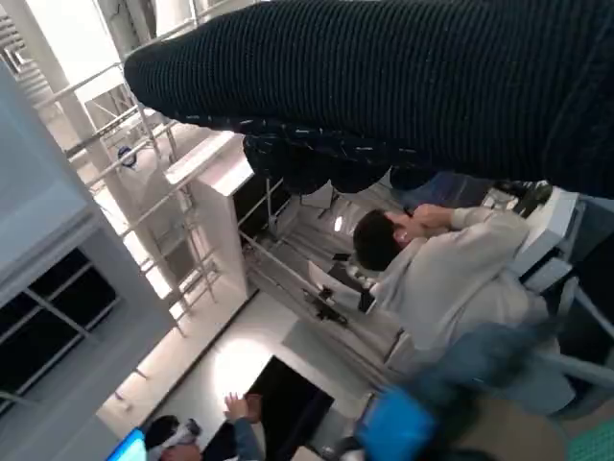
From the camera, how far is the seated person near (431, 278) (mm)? 1078
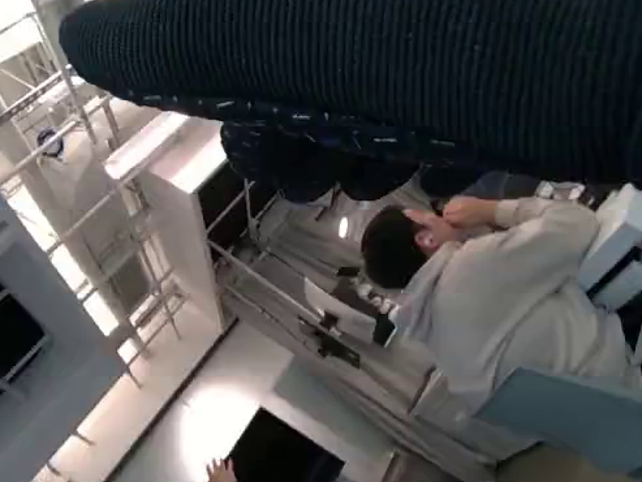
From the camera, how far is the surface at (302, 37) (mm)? 67
